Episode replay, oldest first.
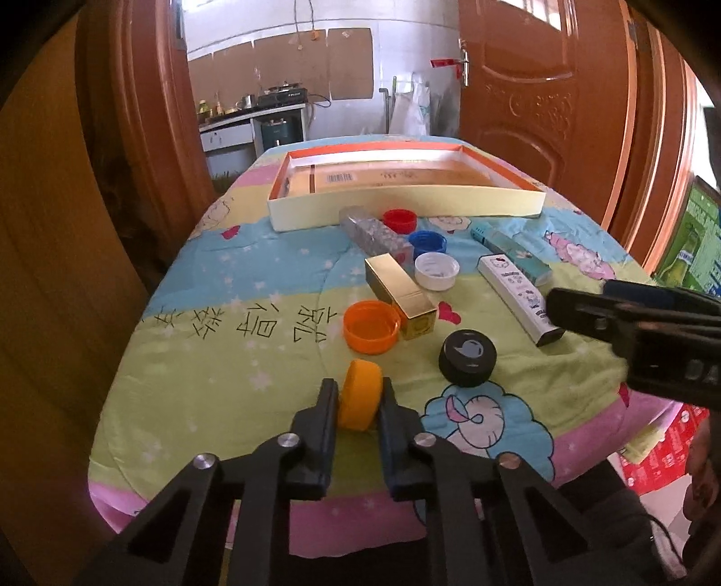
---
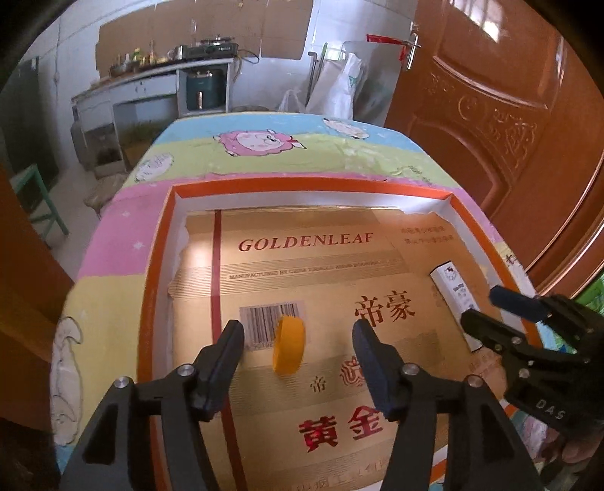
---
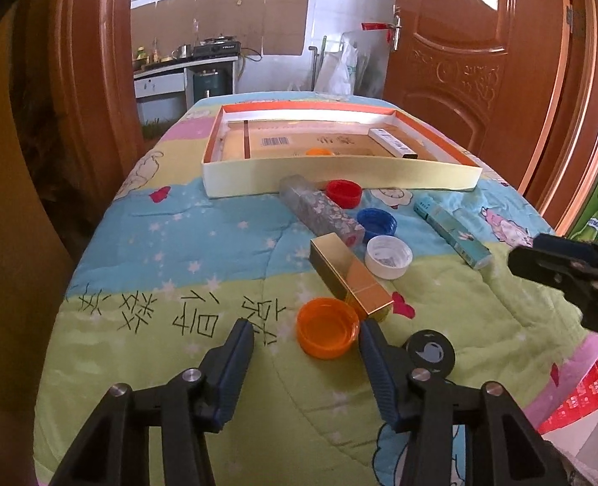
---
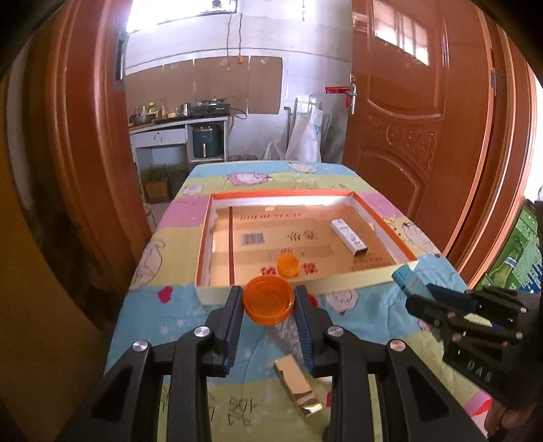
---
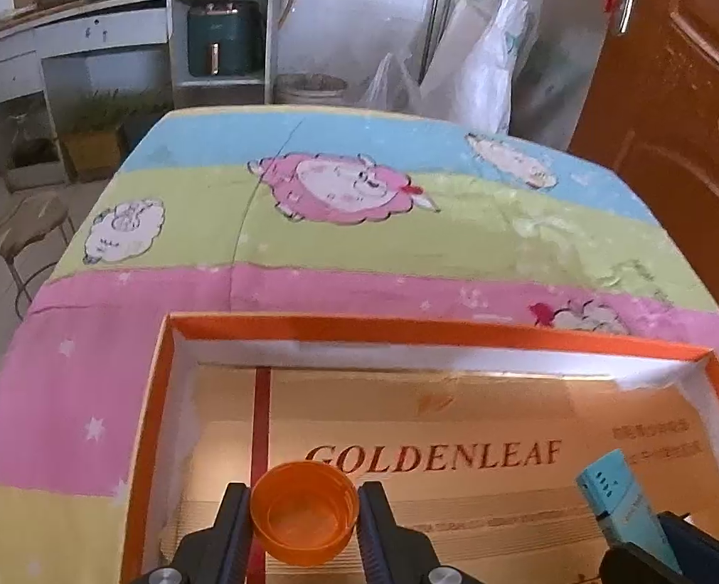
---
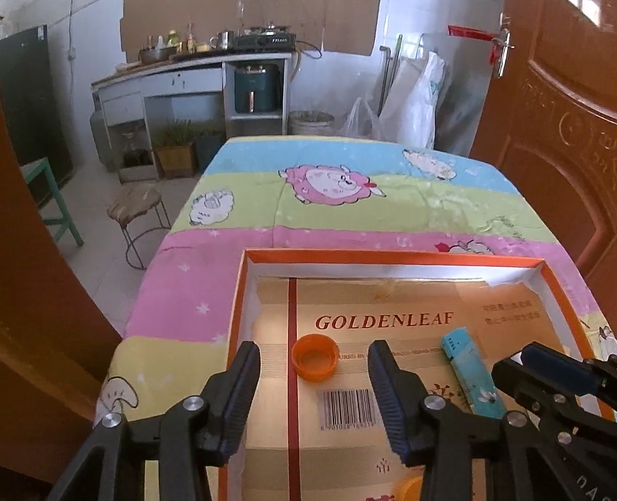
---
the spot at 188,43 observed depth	143.0 cm
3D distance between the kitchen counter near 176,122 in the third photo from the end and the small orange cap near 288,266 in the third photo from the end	164.4 cm
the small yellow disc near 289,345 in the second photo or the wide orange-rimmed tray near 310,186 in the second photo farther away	the wide orange-rimmed tray
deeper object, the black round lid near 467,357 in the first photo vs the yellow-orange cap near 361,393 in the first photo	the black round lid
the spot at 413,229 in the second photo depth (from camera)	21.4 cm
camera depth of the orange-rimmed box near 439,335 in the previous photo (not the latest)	17.7 cm
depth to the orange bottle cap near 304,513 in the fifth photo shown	11.1 cm
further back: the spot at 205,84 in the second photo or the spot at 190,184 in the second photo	the spot at 205,84 in the second photo
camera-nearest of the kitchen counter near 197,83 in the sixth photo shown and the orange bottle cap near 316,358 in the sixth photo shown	the orange bottle cap
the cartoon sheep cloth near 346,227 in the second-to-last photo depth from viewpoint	27.2 cm
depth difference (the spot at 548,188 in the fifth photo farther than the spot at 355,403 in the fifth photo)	20.6 cm
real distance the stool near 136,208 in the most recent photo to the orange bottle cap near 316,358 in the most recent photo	107.1 cm
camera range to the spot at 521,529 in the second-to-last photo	14.2 cm
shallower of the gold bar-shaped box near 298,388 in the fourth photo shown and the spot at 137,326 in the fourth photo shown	the gold bar-shaped box near 298,388 in the fourth photo shown
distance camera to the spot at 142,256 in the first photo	19.9 cm
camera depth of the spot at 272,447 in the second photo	9.3 cm
